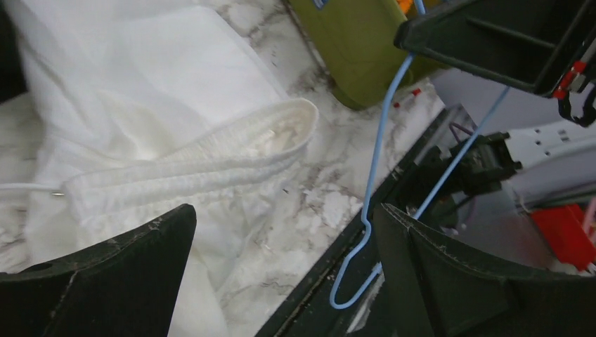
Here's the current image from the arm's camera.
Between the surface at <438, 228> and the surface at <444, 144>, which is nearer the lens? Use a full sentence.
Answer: Looking at the surface at <444, 144> and the surface at <438, 228>, the camera sits closer to the surface at <438, 228>.
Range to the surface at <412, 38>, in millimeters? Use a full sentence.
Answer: The z-distance from the camera to the surface at <412, 38> is 162 mm.
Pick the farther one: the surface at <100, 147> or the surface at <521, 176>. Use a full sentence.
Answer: Between the surface at <100, 147> and the surface at <521, 176>, the one lying at greater depth is the surface at <521, 176>.
